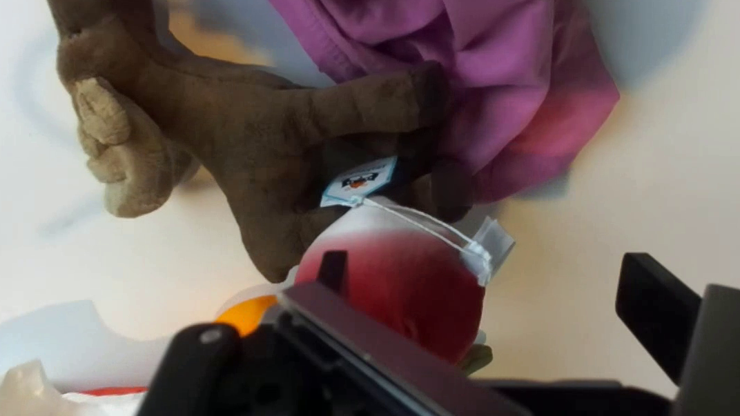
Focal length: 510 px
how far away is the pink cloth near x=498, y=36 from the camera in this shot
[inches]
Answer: 9.3 in
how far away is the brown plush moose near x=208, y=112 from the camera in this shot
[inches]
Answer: 9.4 in
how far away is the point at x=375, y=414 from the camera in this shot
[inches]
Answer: 3.7 in
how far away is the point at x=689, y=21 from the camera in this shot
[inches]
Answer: 10.5 in
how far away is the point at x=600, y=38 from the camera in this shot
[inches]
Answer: 10.6 in
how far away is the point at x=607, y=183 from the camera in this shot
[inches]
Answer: 11.7 in
